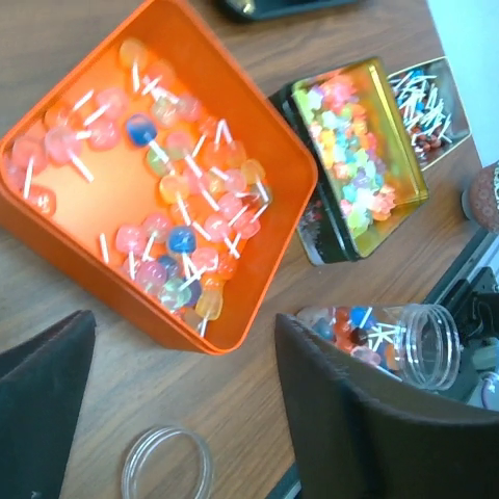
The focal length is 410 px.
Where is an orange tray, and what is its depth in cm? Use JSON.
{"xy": [122, 197], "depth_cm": 29.0}
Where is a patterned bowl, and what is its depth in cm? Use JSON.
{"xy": [492, 202], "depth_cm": 57.2}
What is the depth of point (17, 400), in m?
0.084
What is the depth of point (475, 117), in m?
0.725
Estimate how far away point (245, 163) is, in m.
0.357
